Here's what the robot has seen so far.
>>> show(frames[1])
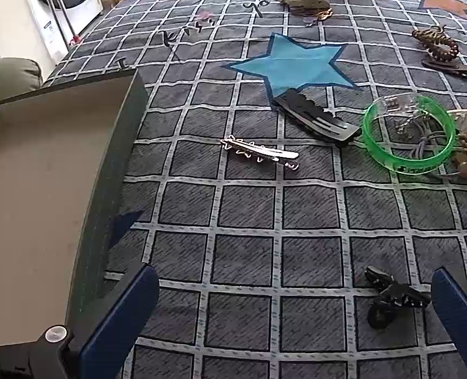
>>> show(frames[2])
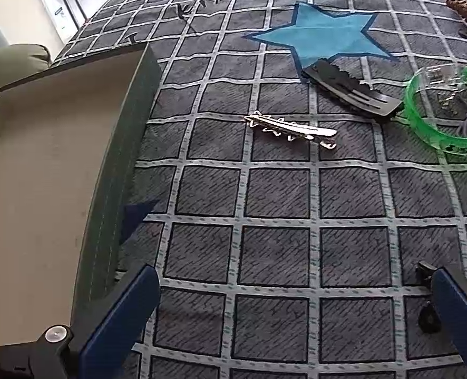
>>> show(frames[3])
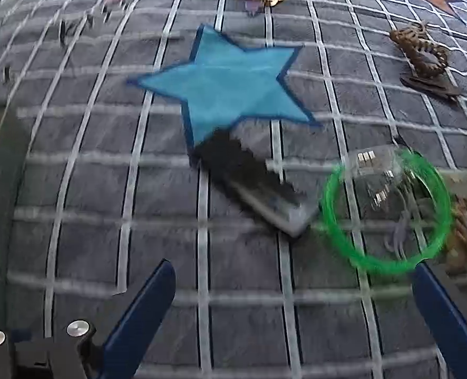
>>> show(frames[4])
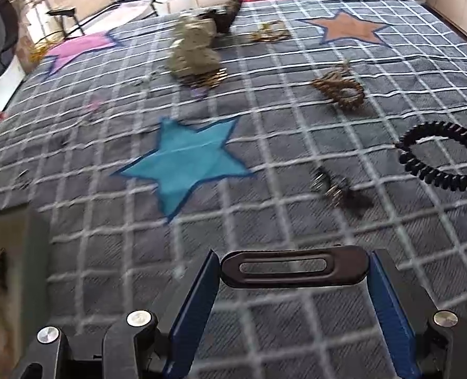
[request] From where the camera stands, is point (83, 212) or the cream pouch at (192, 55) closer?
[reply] Point (83, 212)
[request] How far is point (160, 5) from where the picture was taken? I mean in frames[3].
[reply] 0.263 metres
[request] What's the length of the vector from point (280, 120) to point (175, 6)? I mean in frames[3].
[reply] 0.161 metres
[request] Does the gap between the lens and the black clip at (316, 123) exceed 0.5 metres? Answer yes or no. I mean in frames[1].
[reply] No
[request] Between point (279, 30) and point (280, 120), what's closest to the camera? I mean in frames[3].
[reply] Point (280, 120)
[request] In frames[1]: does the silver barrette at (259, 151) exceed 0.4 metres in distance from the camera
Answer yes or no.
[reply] No
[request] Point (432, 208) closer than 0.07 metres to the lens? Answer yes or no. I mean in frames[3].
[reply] No
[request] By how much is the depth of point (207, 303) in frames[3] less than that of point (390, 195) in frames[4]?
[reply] 0.091 metres
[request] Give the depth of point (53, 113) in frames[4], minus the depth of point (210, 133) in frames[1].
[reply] 0.132 metres
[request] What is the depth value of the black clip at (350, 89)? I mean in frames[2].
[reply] 0.217 metres
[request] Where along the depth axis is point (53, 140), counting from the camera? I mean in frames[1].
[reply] 0.284 metres
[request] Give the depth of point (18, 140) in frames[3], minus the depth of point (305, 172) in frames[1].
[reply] -0.052 metres
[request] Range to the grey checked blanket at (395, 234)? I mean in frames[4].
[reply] 0.224 metres
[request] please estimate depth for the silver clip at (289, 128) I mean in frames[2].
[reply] 0.203 metres
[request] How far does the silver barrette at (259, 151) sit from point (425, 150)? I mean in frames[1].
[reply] 0.133 metres
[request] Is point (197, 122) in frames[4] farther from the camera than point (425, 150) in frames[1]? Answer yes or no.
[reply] Yes
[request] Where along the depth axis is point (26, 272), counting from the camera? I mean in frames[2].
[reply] 0.190 metres
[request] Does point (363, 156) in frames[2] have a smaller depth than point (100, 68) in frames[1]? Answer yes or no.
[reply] Yes
